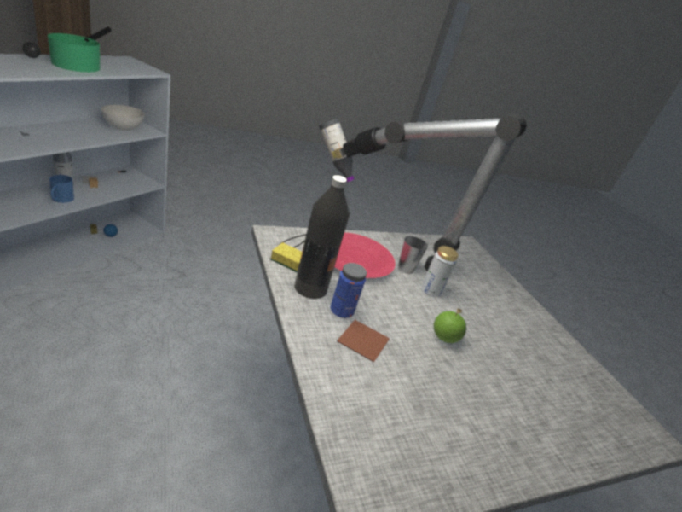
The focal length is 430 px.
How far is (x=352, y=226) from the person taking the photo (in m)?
2.952

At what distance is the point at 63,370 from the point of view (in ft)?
4.943

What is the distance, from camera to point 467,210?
1210 millimetres

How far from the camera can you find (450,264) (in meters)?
1.163

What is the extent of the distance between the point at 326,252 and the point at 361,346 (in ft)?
0.760

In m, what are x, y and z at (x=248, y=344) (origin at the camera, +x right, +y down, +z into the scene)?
(-0.391, 0.373, 1.822)

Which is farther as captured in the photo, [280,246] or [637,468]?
[280,246]

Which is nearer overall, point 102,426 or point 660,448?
point 660,448

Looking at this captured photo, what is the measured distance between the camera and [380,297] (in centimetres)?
116.2

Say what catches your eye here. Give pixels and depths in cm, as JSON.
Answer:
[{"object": "bottle", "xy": [322, 241], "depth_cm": 99.5}, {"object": "cup", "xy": [411, 253], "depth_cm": 125.0}, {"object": "plate", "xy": [365, 255], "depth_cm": 131.7}]

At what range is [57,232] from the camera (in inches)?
82.93

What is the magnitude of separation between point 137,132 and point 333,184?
56.69 inches

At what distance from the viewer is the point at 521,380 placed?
3.356ft

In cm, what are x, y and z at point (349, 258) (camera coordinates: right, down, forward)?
(2.4, 0.9, 127.7)

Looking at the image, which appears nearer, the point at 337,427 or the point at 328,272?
the point at 337,427

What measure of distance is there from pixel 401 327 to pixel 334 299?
185 millimetres

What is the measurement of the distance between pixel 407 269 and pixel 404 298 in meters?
0.127

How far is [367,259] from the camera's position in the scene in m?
1.300
